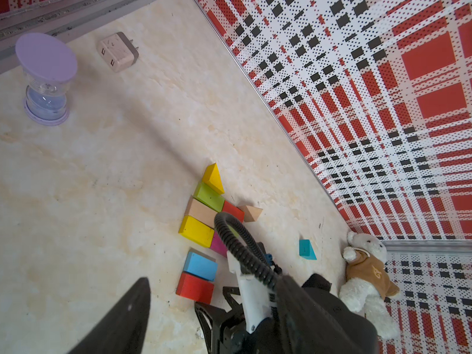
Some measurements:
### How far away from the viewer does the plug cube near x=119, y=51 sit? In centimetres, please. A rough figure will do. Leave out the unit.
31

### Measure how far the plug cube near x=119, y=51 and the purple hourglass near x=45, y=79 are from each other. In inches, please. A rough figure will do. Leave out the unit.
6

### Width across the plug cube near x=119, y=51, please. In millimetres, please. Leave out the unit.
51

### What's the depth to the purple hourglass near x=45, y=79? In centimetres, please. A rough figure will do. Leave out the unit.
18

